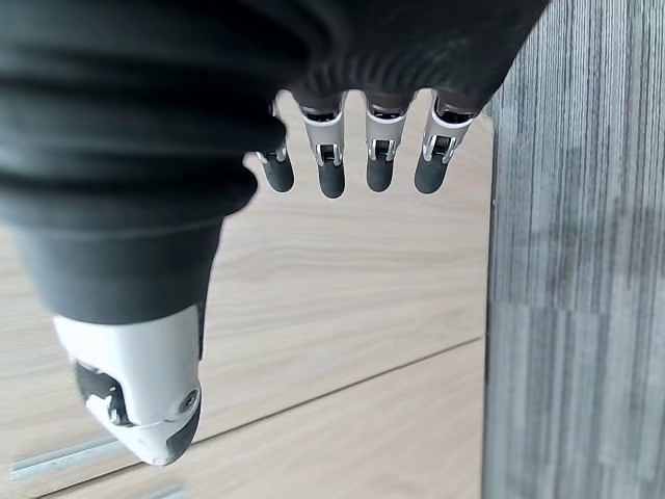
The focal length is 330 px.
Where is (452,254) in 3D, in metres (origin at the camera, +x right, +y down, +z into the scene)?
(0.248, -0.022, 0.600)

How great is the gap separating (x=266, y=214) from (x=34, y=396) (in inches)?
9.78

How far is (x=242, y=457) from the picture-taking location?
1.153 ft

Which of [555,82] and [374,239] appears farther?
[555,82]

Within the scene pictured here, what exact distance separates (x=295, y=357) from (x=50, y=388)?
0.230 metres

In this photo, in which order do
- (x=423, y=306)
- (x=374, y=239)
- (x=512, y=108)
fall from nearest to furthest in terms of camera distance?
(x=374, y=239) < (x=423, y=306) < (x=512, y=108)

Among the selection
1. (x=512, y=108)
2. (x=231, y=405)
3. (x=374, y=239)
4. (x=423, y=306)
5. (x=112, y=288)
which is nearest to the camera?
(x=112, y=288)

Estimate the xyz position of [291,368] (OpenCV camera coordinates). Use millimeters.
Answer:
(-30, 122, 391)

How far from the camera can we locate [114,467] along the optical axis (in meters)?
0.274

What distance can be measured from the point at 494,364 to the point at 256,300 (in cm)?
58.9

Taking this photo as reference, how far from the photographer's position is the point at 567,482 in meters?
0.603

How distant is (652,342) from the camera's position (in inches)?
19.99

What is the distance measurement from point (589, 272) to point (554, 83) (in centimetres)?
34.7

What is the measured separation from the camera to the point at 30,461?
24.1cm

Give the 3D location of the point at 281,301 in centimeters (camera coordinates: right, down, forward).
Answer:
(-4.1, 4.2, 38.0)

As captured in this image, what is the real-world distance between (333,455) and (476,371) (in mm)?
388

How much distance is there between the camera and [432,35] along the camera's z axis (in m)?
0.062

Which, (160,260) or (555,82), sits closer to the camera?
(160,260)

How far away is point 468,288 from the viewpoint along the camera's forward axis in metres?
0.640

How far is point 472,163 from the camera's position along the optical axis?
24.62 inches

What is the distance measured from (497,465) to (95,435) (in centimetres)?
77.4

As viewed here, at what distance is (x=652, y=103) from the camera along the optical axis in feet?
1.624

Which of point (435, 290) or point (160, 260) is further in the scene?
point (435, 290)
